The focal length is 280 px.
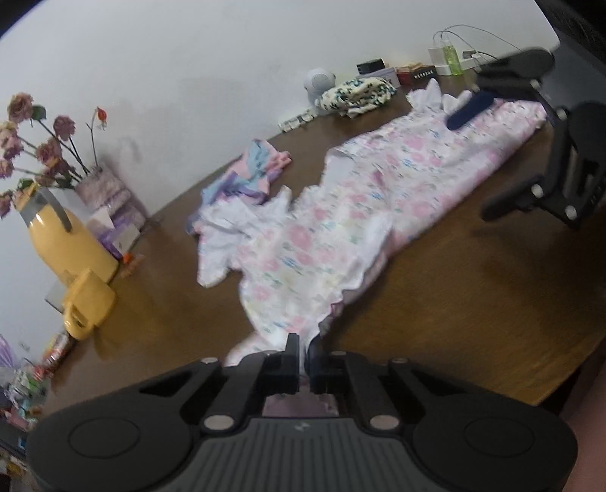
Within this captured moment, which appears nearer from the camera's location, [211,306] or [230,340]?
[230,340]

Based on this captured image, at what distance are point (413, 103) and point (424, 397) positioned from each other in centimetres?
49.5

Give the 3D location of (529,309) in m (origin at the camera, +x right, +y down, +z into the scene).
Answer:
(0.145, 0.023, 0.137)

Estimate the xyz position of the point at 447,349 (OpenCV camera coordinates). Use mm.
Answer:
(88, 47, 151)

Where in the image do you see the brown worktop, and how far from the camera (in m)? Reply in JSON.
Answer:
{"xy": [474, 303], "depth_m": 0.162}

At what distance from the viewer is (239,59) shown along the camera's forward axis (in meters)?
0.584

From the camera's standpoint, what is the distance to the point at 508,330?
5.41 inches

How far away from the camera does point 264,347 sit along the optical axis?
0.204m

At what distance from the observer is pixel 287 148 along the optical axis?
574mm

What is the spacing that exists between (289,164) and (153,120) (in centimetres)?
48.3

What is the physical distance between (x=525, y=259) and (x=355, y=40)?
2.576ft

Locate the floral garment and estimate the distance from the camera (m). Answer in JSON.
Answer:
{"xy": [341, 220], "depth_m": 0.261}

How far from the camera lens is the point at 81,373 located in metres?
0.334

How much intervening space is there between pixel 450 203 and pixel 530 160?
137mm

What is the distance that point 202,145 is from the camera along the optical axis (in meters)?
0.712

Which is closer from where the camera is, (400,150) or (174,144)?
(400,150)

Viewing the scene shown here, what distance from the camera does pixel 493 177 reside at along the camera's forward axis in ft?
0.752

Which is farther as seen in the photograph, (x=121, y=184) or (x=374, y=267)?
(x=121, y=184)

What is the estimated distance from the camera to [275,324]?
21.2 centimetres
